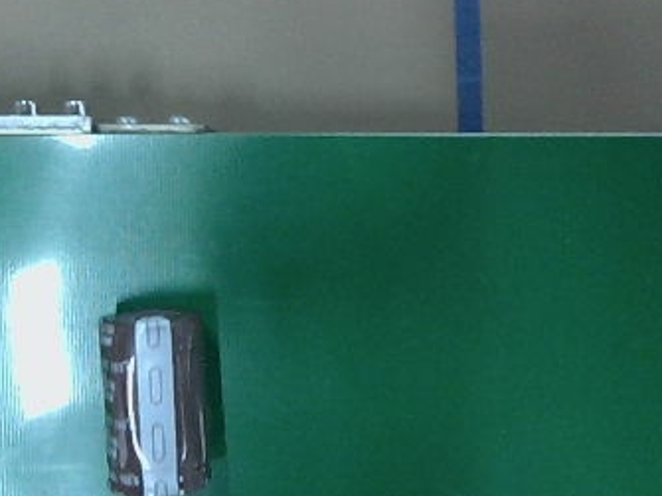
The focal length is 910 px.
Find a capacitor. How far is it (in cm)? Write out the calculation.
Position in the image: (153, 346)
Edges: (105, 406), (206, 403)
Span in pixels = √((206 - 105)² + (406 - 403)²) = 101 px
True span ≈ 3.1 cm
Depth = focal length · true span / span in pixels = 910 · 3.1 / 101 = 27.9 cm
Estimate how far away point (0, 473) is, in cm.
28.9
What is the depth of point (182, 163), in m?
0.28
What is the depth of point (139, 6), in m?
0.34
